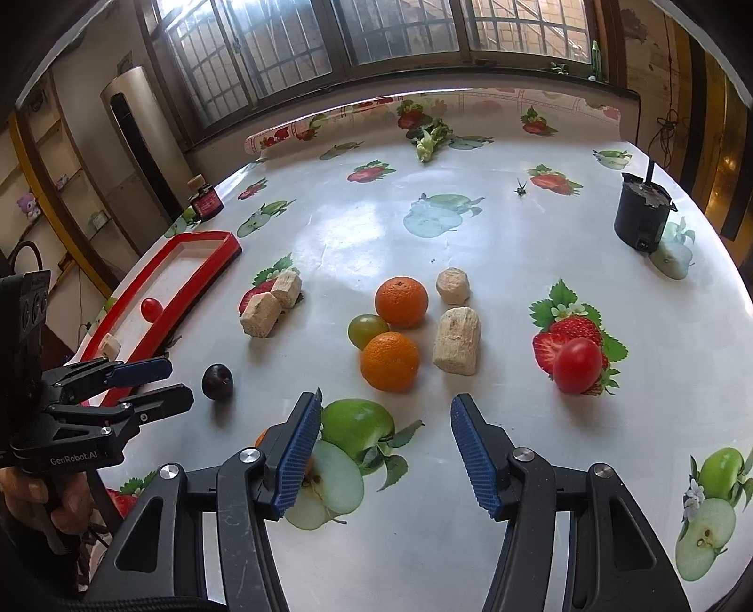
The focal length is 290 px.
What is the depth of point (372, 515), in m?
0.133
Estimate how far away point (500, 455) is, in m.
0.076
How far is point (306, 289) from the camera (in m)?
0.257
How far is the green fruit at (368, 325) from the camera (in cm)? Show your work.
True size ≈ 2.6 cm
Opposite edges: (349, 340), (380, 317)
Size in the image = sqrt((380 - 349)^2 + (340 - 317)^2) = 39 px
Distance = focal length * true size / size in the image = 290 * 2.6 / 39 = 19.3 cm
